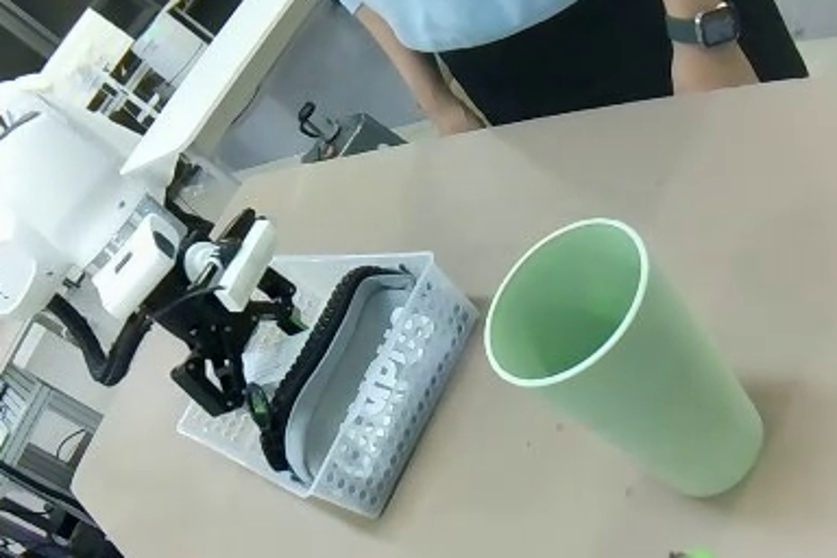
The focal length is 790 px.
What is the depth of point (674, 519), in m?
0.423
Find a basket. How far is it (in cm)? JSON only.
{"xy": [384, 395], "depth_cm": 58.4}
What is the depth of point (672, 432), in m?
0.355
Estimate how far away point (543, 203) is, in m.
0.656
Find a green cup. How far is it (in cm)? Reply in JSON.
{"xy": [657, 395], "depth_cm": 33.3}
